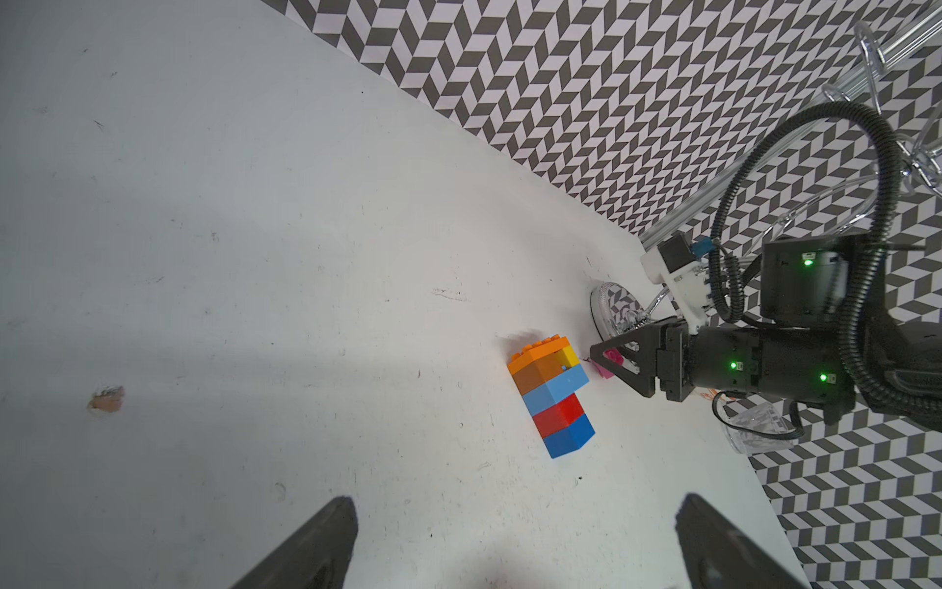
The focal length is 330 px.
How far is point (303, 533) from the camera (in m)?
0.073
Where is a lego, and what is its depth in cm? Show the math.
Pixel: (557, 418)
Edges: (537, 429), (580, 404)
Span in the image = √((580 − 537)² + (429 − 404)²) = 50 px
True span ≈ 4.3 cm
Distance from the camera = focal length × true span / span in the image = 330 × 4.3 / 50 = 28.4 cm
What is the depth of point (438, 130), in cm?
42.8
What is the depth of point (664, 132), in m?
0.606
